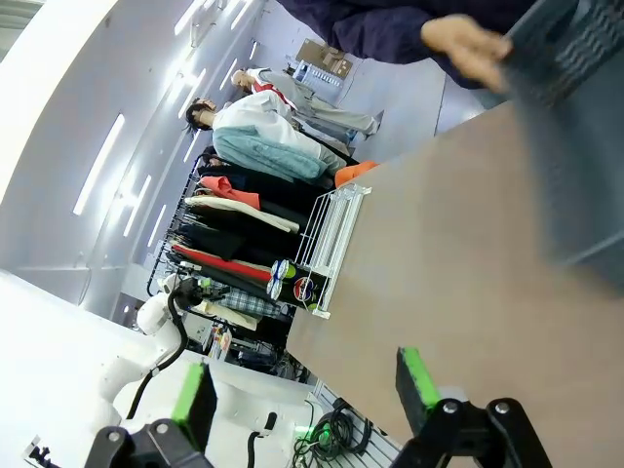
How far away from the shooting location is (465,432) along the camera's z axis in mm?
86

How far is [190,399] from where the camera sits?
10.7 centimetres

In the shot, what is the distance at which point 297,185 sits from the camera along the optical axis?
5.852 ft

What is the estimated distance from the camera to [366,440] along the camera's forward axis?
0.735 meters

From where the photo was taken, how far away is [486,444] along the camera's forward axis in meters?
0.085

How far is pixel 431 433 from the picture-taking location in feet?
0.279

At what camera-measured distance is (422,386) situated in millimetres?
112

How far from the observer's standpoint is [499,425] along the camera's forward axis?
8.1cm

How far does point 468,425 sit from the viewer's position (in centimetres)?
8.8
